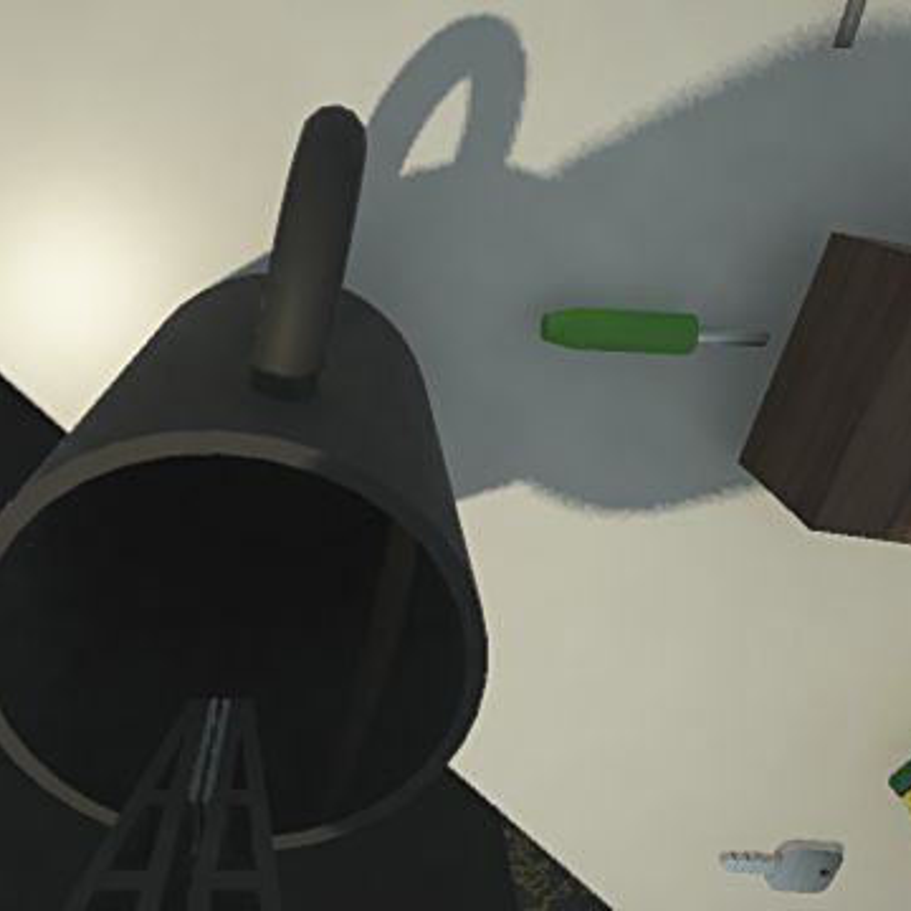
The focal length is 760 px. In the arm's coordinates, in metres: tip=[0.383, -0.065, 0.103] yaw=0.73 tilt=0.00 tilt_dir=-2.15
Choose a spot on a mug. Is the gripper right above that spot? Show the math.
Mug: pixel (244, 547)
Going straight down, the gripper lands at: (272, 487)
Error right in the image ≈ -0.007 m
Error up in the image ≈ -0.015 m
Image right, in the arm's axes = (cos(yaw), sin(yaw)) = (cos(0.73), sin(0.73)) = (0.745, 0.667)
Image up, in the arm's axes = (-sin(yaw), cos(yaw)) = (-0.667, 0.745)
Move = error right × image right + error up × image up = -0.007 × (0.745, 0.667) + (-0.015) × (-0.667, 0.745) = (0.005, -0.016) m
Goal = tip + move = (0.383, -0.065) + (0.005, -0.016) = (0.388, -0.081) m
Distance to move = √(0.005² + (-0.016)²) = 0.017 m
Lined up (within 0.02 m)? 0.017 < 0.02, so yes
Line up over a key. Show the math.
Key: pixel (790, 866)
Going straight down, the gripper lands at: (272, 487)
Error right in the image ≈ 0.169 m
Error up in the image ≈ -0.142 m
Image right, in the arm's axes = (cos(yaw), sin(yaw)) = (cos(0.73), sin(0.73)) = (0.745, 0.667)
Image up, in the arm's axes = (-sin(yaw), cos(yaw)) = (-0.667, 0.745)
Move = error right × image right + error up × image up = 0.169 × (0.745, 0.667) + (-0.142) × (-0.667, 0.745) = (0.221, 0.007) m
Goal = tip + move = (0.383, -0.065) + (0.221, 0.007) = (0.604, -0.058) m
Distance to move = √(0.221² + 0.007²) = 0.221 m
Lined up already (within 0.02 m)? 0.221 ≥ 0.02, so no
